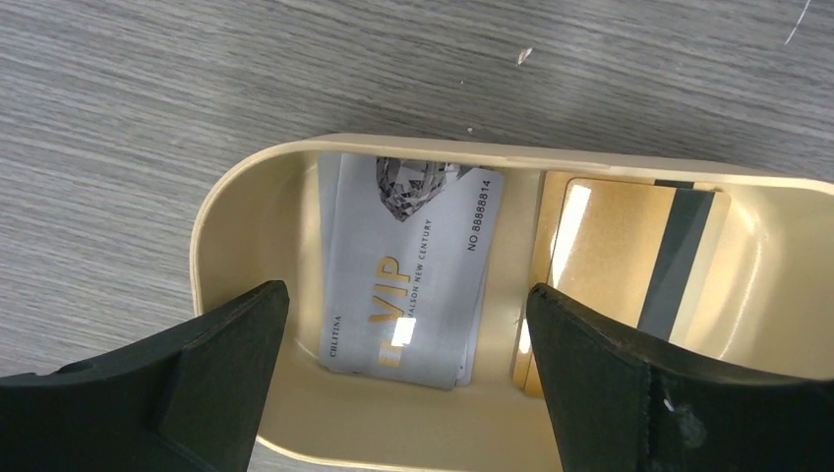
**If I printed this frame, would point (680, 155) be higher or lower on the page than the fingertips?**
Point (680, 155) is higher in the frame.

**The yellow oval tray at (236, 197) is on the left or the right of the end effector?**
I'd say left.

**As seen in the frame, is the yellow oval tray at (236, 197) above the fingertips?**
Yes.

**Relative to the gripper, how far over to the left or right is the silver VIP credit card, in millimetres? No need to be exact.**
For the silver VIP credit card: 4 mm to the right.

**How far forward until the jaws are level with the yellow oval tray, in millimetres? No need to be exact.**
That'd be 7 mm.

